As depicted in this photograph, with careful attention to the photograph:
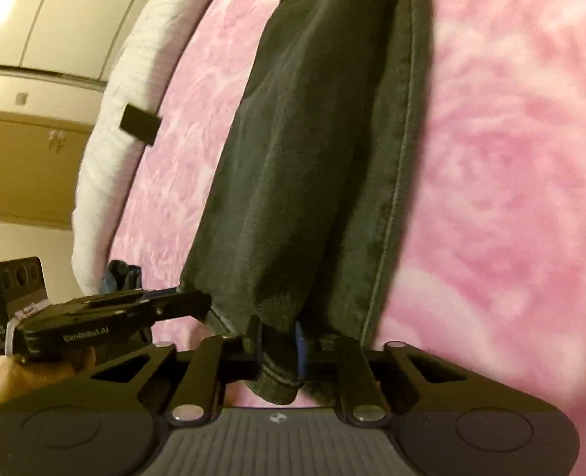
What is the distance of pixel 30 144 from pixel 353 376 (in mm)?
2112

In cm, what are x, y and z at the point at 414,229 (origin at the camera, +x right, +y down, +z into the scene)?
(5.5, -0.4, 12.7)

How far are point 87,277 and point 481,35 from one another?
1.209m

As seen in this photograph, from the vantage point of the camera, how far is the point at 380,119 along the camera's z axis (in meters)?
0.132

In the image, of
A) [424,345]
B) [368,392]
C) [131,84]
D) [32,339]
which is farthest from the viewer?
[131,84]

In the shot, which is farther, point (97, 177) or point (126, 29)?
point (126, 29)

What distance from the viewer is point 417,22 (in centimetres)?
12.9

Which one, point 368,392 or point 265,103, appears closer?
point 368,392

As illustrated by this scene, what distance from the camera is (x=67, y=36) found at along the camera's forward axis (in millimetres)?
1160

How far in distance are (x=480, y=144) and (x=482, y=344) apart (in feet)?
0.266

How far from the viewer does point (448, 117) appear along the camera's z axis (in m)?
0.118

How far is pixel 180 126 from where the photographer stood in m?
0.475

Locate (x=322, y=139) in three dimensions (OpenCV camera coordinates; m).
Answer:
(0.015, -0.049, 0.145)

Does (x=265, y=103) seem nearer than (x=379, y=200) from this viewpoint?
No

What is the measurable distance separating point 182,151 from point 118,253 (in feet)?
1.674

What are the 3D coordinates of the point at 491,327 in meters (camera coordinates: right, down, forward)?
(0.076, 0.033, 0.092)

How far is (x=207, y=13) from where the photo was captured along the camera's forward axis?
52.9 cm

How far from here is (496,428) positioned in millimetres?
43

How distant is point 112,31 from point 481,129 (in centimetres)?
214.2

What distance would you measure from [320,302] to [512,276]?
0.097m

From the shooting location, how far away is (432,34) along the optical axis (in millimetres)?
124

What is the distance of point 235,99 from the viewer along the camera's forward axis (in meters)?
0.313

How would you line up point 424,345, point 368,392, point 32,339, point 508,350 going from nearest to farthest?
point 368,392, point 508,350, point 424,345, point 32,339
